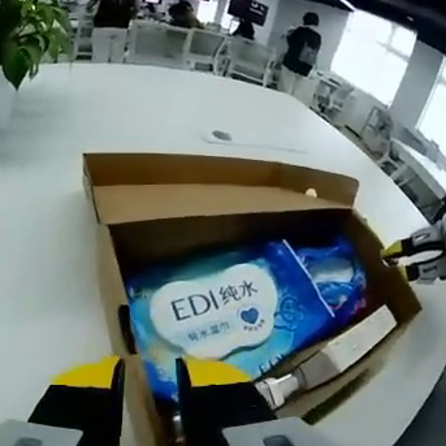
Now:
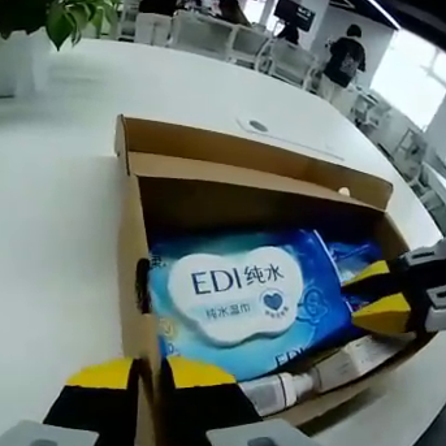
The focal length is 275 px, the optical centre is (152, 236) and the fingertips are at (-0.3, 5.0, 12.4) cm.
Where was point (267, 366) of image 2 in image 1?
[251, 374]
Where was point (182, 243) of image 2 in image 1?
[159, 274]
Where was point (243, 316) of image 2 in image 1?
[223, 334]
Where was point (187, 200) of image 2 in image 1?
[158, 234]
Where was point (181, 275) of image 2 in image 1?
[161, 304]
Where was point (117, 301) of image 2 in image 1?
[103, 322]
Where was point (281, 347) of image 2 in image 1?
[263, 356]
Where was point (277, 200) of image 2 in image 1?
[244, 220]
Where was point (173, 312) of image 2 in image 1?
[158, 339]
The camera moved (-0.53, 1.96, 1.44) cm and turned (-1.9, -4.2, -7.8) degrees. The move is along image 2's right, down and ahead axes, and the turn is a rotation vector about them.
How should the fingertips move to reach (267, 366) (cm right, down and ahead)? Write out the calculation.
Same point in image 1: (251, 374)
Lens distortion: too large to triangulate
Estimated depth ≈ 16.3 cm
Right of the camera ≈ 7.9 cm
Down from the camera ≈ 8.9 cm
Offset = (right, down, depth) - fingertips = (7.9, 8.9, 16.3) - (-0.3, 5.0, 12.4) = (8.2, 3.9, 3.9) cm
Would closing now pinch that exact spot? no
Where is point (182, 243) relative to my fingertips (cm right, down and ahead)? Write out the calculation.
Same point in image 1: (159, 274)
Lens distortion: small
Corrected for the turn = (159, 274) rotated by (1.9, 4.2, 7.8) degrees = (175, 267)
Disparity in y = 267 - 243 = 24 px
Pixels from centre = 267 - 236 = 31 px
Depth = (focal length * move down - pixels from centre * move ahead) / disparity = (275 * 1.96 - 31 * 1.44) / 24 = (539 - 44.64) / 24 = 494.36 / 24 = 20.6 cm
Right of the camera = (x - centre x) * depth / focal length = (182 - 152) * 20.6 / 275 = 2.2 cm
Down from the camera = (y - centre y) * depth / focal length = (243 - 236) * 20.6 / 275 = 0.5 cm
Offset = (right, down, depth) - fingertips = (2.2, 0.5, 20.6) - (-0.3, 5.0, 12.4) = (2.5, -4.5, 8.2) cm
Would closing now pinch that exact spot? no
